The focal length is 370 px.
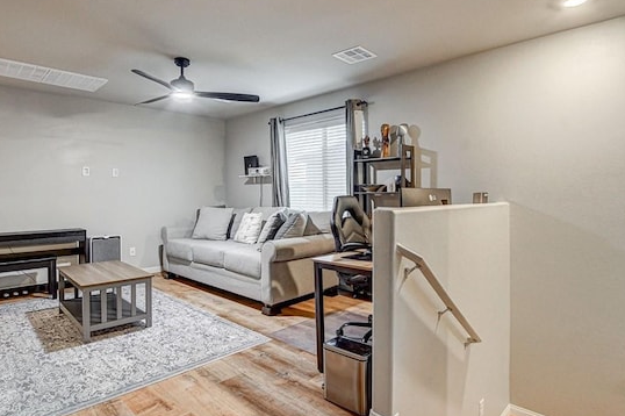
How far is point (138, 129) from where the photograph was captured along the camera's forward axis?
5.55m

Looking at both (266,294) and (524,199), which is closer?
(524,199)

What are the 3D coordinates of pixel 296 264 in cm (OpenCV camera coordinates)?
(-17, 62, 410)

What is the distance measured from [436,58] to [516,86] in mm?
780

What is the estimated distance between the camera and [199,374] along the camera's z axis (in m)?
2.65

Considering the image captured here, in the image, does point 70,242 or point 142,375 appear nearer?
point 142,375

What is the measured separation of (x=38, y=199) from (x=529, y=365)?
571cm

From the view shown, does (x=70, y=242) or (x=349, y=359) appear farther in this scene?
(x=70, y=242)

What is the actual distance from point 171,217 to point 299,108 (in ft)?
9.07

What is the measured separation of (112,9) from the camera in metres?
2.48

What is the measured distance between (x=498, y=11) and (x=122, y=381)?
11.9 feet

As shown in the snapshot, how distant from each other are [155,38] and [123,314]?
2.52 m

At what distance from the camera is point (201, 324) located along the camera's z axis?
3560 millimetres

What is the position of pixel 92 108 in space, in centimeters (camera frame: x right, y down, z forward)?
(-308, -139, 509)

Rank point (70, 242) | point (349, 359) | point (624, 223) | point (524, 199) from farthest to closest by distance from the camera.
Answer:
point (70, 242) > point (524, 199) > point (624, 223) > point (349, 359)

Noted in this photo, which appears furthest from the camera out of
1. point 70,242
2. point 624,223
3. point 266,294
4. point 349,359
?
point 70,242

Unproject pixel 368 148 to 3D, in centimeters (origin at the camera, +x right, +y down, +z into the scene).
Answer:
(64, -69, 418)

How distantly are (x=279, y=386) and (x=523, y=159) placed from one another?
2.60 meters

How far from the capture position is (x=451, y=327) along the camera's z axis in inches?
91.8

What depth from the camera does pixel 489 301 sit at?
2792 mm

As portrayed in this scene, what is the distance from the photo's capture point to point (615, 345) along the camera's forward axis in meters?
2.64

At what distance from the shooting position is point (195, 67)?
3.69 m

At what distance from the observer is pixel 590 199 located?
8.93 feet
